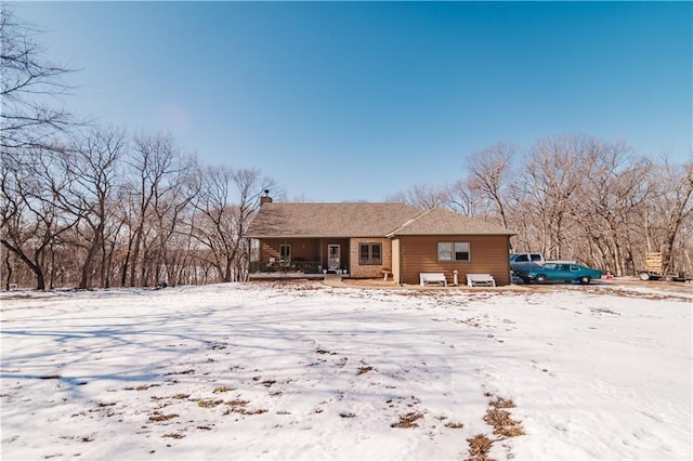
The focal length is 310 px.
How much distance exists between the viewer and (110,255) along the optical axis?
1082 inches

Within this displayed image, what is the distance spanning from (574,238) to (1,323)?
40462mm

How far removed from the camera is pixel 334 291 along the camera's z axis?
48.1ft

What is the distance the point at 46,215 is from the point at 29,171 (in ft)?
48.5

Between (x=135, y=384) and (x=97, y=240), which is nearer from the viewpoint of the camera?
(x=135, y=384)

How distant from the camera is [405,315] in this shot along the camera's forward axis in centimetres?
896

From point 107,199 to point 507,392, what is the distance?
2925 centimetres

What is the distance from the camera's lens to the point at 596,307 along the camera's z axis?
10695 mm

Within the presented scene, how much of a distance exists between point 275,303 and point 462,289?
9.56 meters

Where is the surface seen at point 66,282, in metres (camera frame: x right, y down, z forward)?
(-28.73, 5.39, 31.94)

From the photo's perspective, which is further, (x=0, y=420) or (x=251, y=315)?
(x=251, y=315)

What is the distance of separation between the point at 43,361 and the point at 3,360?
0.70 m

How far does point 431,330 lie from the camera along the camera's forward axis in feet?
23.7

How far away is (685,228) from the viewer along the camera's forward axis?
30.2 metres

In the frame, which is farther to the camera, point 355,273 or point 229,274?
point 229,274

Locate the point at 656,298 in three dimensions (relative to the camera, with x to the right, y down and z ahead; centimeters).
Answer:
(1298, 283, 1302)

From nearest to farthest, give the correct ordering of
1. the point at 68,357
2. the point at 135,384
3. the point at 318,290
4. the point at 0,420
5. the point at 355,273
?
the point at 0,420 < the point at 135,384 < the point at 68,357 < the point at 318,290 < the point at 355,273

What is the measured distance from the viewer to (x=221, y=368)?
4.85 meters

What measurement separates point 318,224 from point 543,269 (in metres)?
14.2

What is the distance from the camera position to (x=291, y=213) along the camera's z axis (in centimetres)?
2325

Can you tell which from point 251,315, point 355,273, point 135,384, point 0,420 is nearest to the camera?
point 0,420

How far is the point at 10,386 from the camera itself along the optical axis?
417 centimetres

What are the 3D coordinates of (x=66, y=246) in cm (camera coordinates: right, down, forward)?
(-2530, 142, 2812)
